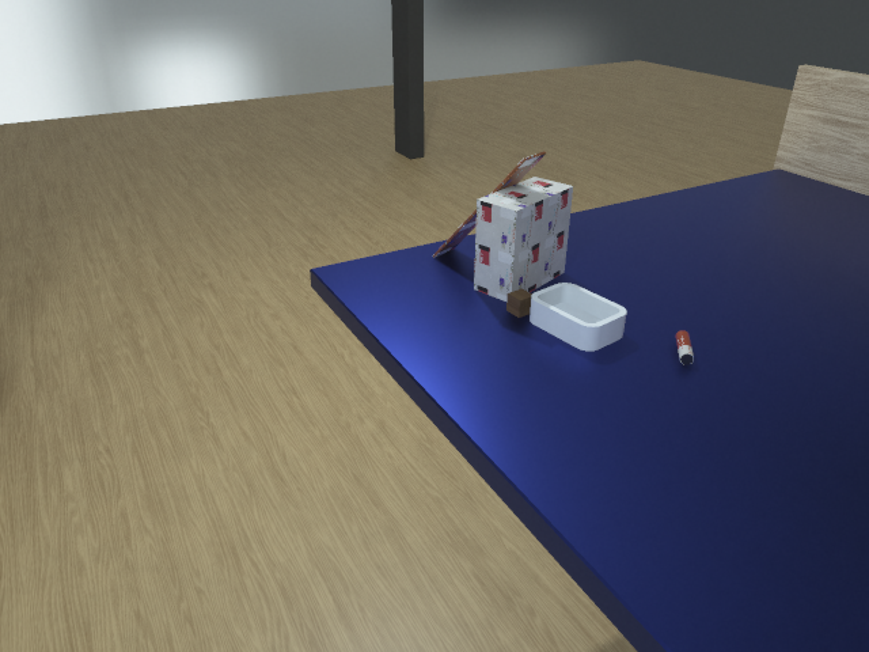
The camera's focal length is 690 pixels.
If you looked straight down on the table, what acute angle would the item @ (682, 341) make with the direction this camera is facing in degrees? ~12°
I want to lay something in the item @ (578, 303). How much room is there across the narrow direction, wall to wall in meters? ~0.05 m
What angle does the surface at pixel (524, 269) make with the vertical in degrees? ~0°
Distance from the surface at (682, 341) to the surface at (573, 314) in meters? ~0.13 m
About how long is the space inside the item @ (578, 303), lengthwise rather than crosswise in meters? ~0.09 m
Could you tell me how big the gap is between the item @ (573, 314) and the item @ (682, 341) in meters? ~0.06 m
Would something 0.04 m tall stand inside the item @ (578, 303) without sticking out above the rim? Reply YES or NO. NO
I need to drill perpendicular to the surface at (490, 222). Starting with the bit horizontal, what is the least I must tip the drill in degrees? ~0°
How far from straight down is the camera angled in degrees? ~60°
